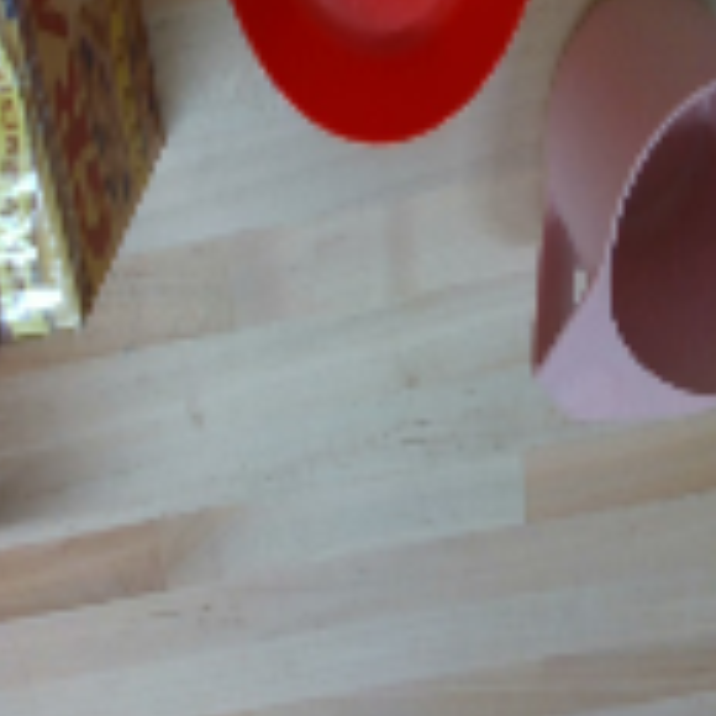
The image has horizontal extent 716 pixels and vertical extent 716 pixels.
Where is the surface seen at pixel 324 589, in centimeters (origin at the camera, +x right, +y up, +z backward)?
(-1.8, -9.2, -40.4)

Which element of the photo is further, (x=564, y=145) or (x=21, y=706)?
(x=21, y=706)

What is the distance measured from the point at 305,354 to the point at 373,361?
0.032 m

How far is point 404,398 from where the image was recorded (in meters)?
0.366

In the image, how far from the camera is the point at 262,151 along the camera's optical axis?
12.72 inches

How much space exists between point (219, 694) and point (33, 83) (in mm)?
303

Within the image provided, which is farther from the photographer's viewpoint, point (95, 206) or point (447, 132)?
point (447, 132)

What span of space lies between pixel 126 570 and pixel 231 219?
0.156 metres

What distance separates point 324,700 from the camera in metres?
0.425

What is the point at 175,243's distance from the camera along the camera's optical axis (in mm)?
337

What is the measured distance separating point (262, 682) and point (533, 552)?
6.16 inches

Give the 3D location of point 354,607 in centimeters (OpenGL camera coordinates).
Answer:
(-0.2, -10.0, -40.8)

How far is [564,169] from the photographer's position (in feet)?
0.954

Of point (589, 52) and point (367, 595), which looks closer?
point (589, 52)

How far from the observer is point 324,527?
391mm

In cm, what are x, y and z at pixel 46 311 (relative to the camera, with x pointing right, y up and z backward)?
(-7.8, 0.9, -19.4)

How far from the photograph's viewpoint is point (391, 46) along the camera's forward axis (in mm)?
303

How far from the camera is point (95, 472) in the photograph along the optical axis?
0.376 m

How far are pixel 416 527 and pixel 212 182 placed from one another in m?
0.166

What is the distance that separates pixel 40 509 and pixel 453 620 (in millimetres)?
216

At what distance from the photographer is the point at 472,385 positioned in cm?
36.4
